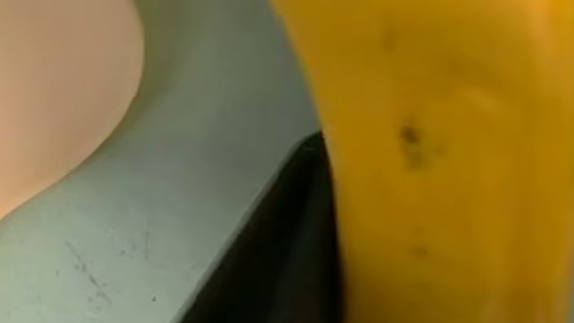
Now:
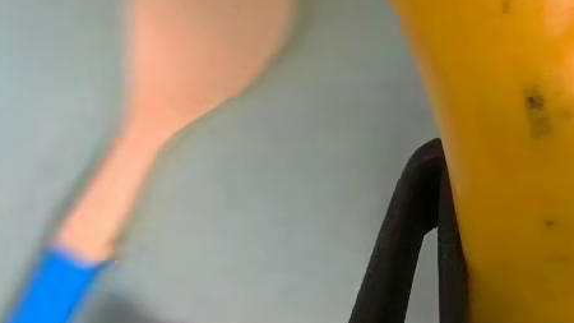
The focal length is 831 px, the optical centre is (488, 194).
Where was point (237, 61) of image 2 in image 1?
[66, 120]
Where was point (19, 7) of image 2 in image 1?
out of view
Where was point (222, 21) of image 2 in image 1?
[27, 59]
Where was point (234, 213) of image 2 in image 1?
[107, 319]
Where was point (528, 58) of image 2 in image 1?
moved
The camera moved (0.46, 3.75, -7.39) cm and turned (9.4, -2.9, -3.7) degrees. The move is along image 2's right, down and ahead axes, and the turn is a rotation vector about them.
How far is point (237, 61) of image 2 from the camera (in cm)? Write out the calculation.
In image 1: (66, 120)
Lens distortion: small
Corrected for the turn = (66, 120) rotated by (-9.4, 2.9, 3.7) degrees = (120, 232)
Disparity in y = 232 - 61 = 171 px
Pixels from centre = 232 - 194 = 38 px
Depth = (focal length * move down - pixels from centre * move ahead) / disparity = (831 * 3.75 - 38 * (-7.39)) / 171 = (3116.25 - (-280.82)) / 171 = 3397.07 / 171 = 19.9 cm
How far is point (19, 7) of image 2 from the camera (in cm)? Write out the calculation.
In image 1: out of view, so can't triangulate
Estimated depth ≈ 20.9 cm
